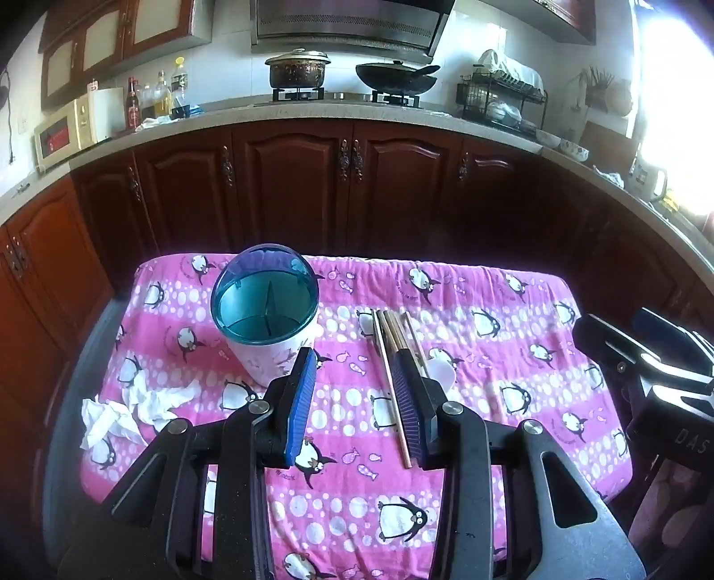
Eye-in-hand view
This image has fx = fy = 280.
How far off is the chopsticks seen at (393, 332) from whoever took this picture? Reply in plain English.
Seen from the camera, the chopsticks seen at (393, 332) lies at a depth of 39.5 centimeters.
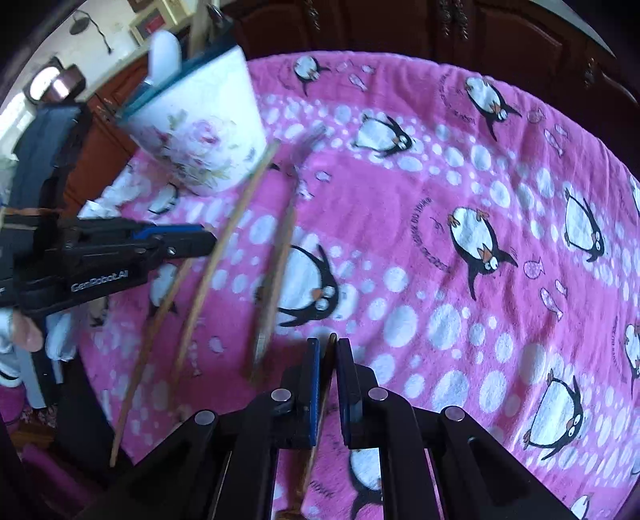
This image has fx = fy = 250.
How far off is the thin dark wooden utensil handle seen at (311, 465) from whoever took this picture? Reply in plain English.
Seen from the camera, the thin dark wooden utensil handle seen at (311, 465) lies at a depth of 10.3 centimeters.
